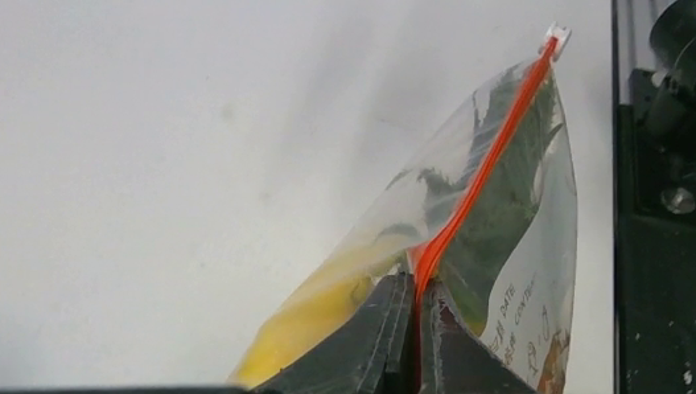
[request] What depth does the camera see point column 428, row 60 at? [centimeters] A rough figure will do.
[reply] The camera is 59 cm from point column 428, row 60.
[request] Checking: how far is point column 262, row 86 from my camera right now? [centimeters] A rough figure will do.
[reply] Depth: 56 cm.
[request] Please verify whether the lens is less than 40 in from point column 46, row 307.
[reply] yes
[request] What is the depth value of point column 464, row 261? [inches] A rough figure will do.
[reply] I'd say 6 in.
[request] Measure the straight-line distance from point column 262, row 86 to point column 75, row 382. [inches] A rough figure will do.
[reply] About 12 in.
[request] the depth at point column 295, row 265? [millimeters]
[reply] Estimated at 434 mm.
